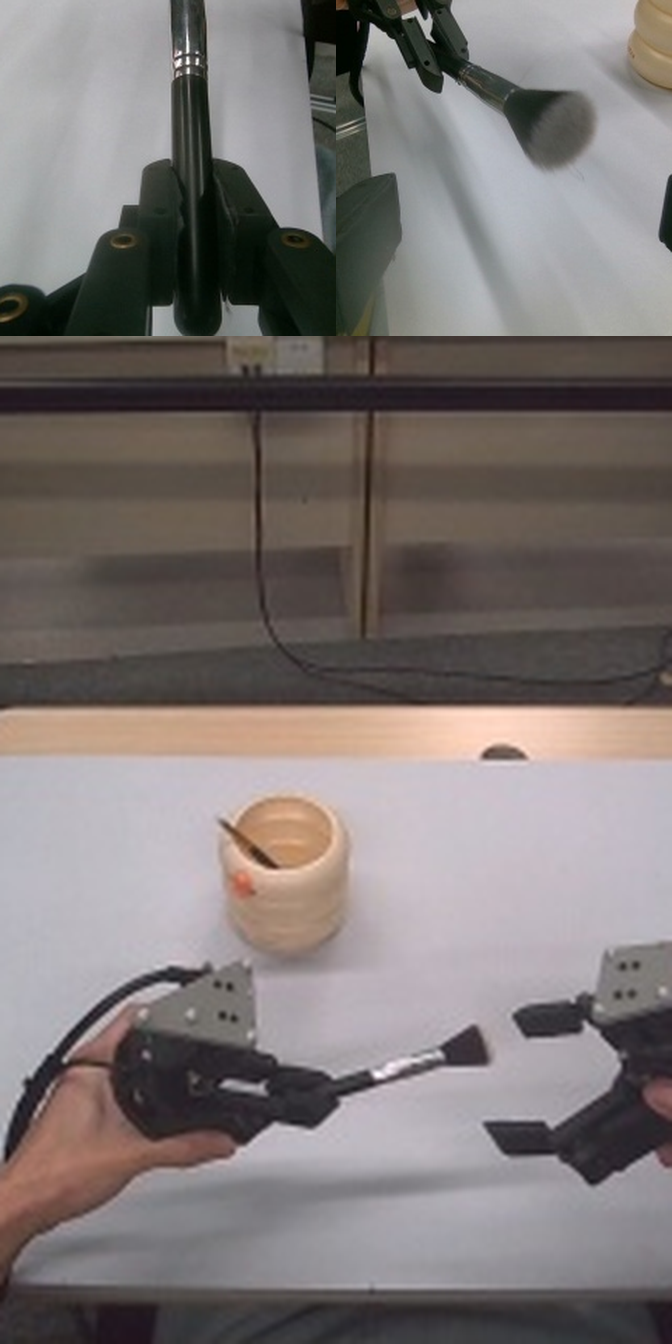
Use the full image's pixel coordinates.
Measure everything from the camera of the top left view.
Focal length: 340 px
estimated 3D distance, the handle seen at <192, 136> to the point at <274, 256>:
3.7 centimetres.
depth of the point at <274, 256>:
6.4 centimetres.
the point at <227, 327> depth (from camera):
16.8 centimetres.
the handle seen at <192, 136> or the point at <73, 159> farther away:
The point at <73, 159>.
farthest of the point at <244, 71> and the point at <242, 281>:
The point at <244, 71>.
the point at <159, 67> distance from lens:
28.6 centimetres.
